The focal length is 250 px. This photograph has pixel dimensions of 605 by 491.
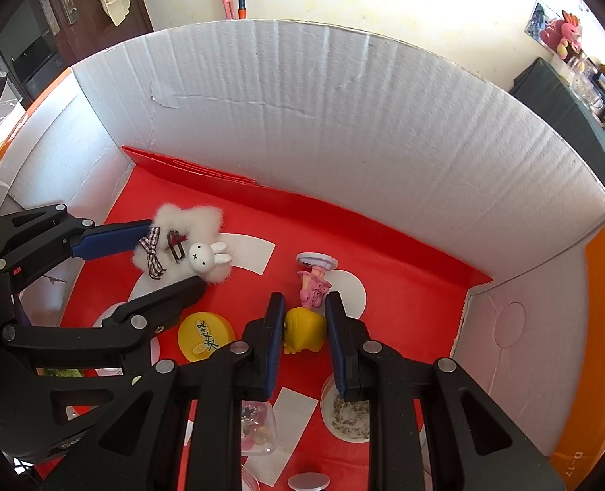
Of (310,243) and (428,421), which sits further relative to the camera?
(310,243)

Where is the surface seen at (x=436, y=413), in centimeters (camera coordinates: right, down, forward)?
(3.9, 5.0, 5.2)

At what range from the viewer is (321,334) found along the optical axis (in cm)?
11.7

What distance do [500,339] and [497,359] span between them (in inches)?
0.57

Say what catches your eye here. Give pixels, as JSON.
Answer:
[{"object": "yellow round lid", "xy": [206, 336]}]

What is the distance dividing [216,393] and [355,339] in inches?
2.04

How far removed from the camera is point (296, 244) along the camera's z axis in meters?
0.177

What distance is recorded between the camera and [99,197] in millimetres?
184

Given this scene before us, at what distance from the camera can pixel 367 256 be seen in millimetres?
174

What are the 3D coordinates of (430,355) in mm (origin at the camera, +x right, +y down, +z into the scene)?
(96, 84, 153)

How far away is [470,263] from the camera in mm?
140

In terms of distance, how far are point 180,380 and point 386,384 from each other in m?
0.061

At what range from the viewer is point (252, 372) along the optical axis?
0.228 feet

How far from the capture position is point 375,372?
2.59 inches

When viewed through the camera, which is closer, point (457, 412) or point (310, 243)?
point (457, 412)

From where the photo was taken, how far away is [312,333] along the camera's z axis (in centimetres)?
11.4

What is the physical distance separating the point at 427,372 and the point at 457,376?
1.1 centimetres
